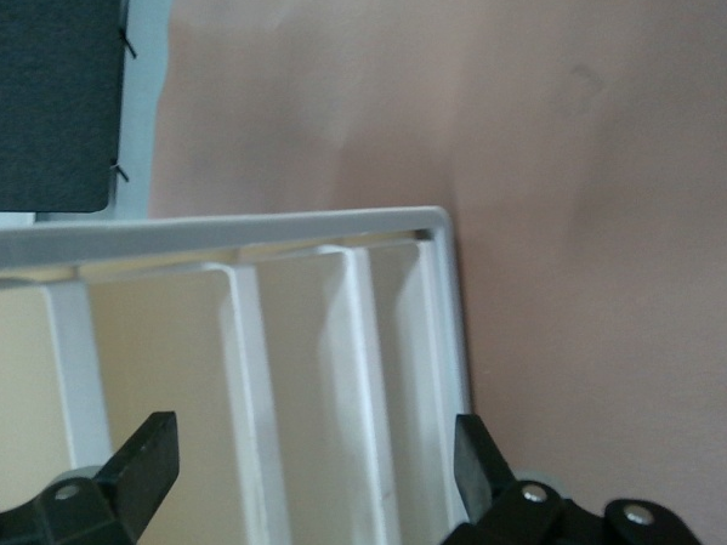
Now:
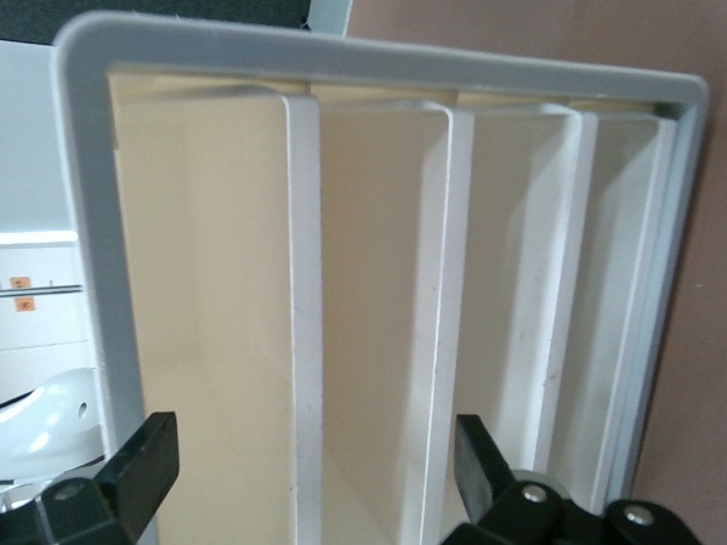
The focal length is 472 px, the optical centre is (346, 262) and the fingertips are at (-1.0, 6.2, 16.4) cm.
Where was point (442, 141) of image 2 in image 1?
[228, 296]
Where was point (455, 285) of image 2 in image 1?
[269, 432]
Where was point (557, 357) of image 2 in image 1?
[386, 474]
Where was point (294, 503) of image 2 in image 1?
out of view
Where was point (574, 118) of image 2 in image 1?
[347, 254]
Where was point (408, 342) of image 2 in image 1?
[237, 502]
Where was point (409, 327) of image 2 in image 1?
[235, 484]
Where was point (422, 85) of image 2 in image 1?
[196, 251]
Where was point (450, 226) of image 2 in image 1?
[252, 374]
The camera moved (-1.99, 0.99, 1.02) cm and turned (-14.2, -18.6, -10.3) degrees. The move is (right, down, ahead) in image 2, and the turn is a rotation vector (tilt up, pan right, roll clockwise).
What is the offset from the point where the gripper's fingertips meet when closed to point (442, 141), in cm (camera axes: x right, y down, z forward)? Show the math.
In image 1: (228, 296)
Lens distortion: small
With the camera's turn undone = (228, 296) rotated by (14.2, 18.6, 10.3) degrees = (390, 171)
Shift in x = 390 − 442 = -52 px
Pixels from centre = 390 − 346 = 44 px
Depth = (focal length × move right − pixels from centre × move ahead) ÷ shift = (472 × (-1.99) − 44 × 1.02) ÷ (-52) = (-939.28 − 44.88) ÷ (-52) = -984.16 ÷ (-52) = 18.9 cm
Right of the camera = (x − centre x) × depth ÷ focal length = (442 − 346) × 18.9 ÷ 472 = 3.8 cm
Down from the camera = (y − centre y) × depth ÷ focal length = (141 − 262) × 18.9 ÷ 472 = -4.8 cm
From the fingertips = (right, down, depth) − fingertips = (3.8, -4.8, 18.9) − (-1.0, 6.2, 16.4) = (4.8, -11.0, 2.5) cm
Between the fingers? no
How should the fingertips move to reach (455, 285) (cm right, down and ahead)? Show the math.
In image 1: (269, 432)
Lens distortion: small
With the camera's turn undone = (269, 432) rotated by (14.2, 18.6, 10.3) degrees = (406, 305)
Shift in x = 406 − 455 = -49 px
Pixels from centre = 406 − 346 = 60 px
Depth = (focal length × move right − pixels from centre × move ahead) ÷ shift = (472 × (-1.99) − 60 × 1.02) ÷ (-49) = (-939.28 − 61.2) ÷ (-49) = -1000.48 ÷ (-49) = 20.4 cm
Right of the camera = (x − centre x) × depth ÷ focal length = (455 − 346) × 20.4 ÷ 472 = 4.7 cm
Down from the camera = (y − centre y) × depth ÷ focal length = (285 − 262) × 20.4 ÷ 472 = 1.0 cm
From the fingertips = (right, down, depth) − fingertips = (4.7, 1.0, 20.4) − (-1.0, 6.2, 16.4) = (5.7, -5.2, 4.0) cm
Between the fingers? no
